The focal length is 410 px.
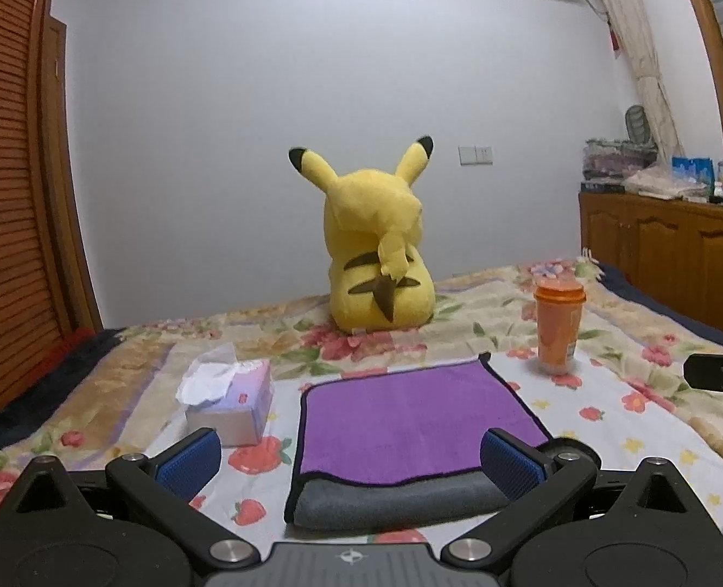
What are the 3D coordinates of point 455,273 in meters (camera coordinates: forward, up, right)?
(1.952, 0.102, 0.461)

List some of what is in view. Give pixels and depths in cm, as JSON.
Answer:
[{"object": "bed", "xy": [659, 374], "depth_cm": 51.9}, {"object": "towel", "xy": [415, 413], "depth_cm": 50.0}, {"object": "tissue box", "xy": [236, 402], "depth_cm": 46.3}]

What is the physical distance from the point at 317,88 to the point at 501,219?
3.543 feet

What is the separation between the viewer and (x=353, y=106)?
1.718m

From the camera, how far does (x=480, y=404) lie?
50.0 cm

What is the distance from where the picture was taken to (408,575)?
0.050m

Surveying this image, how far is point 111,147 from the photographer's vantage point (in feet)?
5.268

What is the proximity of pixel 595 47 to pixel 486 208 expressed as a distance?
1262 millimetres

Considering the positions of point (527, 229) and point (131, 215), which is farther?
point (527, 229)

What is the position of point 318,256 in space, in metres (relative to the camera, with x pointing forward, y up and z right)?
(1.859, 0.173, -0.198)

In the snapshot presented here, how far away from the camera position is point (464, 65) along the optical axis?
1714 millimetres

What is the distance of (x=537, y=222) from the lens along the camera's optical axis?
1.927 metres

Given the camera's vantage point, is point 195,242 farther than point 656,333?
Yes

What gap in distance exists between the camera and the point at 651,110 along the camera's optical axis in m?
1.439

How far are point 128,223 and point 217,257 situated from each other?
1.637 ft

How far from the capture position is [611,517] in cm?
5.8

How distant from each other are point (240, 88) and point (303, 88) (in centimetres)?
28.9

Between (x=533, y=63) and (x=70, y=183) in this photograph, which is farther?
(x=533, y=63)
